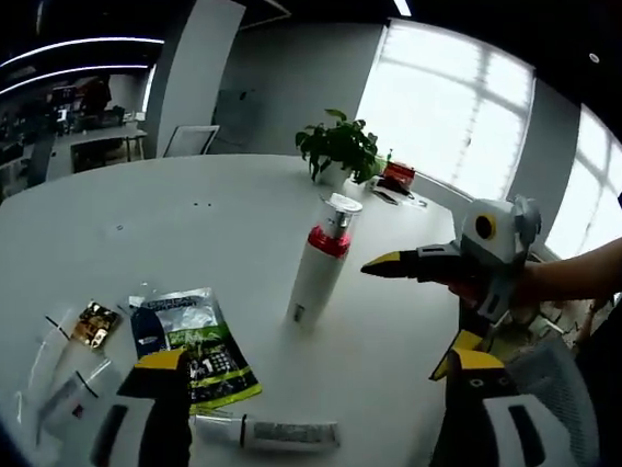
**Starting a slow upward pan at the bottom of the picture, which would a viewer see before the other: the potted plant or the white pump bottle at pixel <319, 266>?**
the white pump bottle

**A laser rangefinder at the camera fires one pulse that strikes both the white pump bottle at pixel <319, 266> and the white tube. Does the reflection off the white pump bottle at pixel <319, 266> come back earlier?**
no

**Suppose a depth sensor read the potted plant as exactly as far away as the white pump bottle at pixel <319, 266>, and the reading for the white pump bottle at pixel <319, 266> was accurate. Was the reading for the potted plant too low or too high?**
too low

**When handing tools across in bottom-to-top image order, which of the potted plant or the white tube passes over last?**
the potted plant

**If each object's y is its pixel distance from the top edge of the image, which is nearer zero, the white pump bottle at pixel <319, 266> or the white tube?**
the white pump bottle

